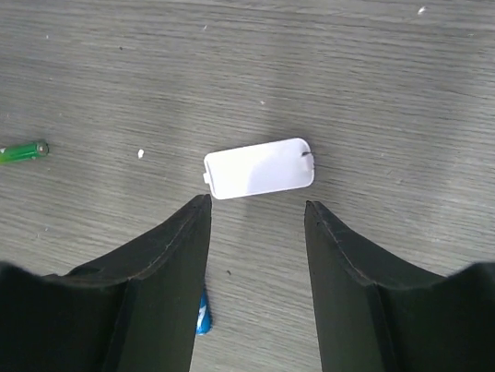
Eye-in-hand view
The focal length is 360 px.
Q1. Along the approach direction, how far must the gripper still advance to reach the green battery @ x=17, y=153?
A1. 2.8 inches

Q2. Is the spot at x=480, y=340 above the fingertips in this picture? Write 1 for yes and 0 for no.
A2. 0

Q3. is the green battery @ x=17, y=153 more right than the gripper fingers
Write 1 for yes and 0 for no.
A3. 0

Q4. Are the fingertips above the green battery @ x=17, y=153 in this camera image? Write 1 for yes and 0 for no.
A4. 0

